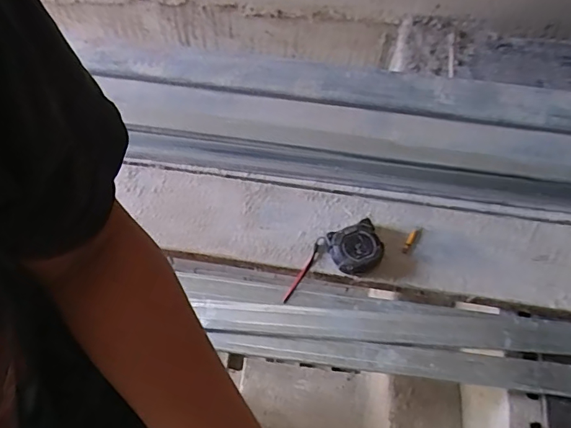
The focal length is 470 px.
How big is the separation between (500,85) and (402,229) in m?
0.453

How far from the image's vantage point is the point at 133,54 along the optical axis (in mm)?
1005

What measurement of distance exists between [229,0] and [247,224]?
42.29 inches

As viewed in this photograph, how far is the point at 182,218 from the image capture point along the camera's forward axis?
80.8cm

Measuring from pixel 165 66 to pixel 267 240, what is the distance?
0.476 metres

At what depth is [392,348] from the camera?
0.758 m

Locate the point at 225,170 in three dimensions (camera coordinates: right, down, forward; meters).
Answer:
(-0.112, -0.079, 0.855)

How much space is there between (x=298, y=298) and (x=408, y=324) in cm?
18.2

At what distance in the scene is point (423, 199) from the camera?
0.852 m

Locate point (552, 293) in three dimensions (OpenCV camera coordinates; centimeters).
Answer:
(42.5, 12.8, 77.1)

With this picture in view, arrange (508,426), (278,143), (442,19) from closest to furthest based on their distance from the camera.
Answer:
(508,426)
(278,143)
(442,19)

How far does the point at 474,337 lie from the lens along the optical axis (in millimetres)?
759

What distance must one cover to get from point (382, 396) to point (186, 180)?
66.3cm

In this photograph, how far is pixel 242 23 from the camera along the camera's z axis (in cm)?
164.2

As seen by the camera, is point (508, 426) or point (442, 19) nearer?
point (508, 426)

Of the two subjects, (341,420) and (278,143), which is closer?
(278,143)

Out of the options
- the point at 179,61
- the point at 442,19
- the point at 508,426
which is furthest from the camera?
the point at 442,19

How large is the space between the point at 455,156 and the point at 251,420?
2.302 ft

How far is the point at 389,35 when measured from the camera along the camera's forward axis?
69.09 inches

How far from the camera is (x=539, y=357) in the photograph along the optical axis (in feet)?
2.476

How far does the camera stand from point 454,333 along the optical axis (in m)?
0.757

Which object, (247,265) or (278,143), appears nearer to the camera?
(247,265)

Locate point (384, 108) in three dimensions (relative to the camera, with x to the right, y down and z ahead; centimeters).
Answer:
(20.4, -22.0, 99.7)
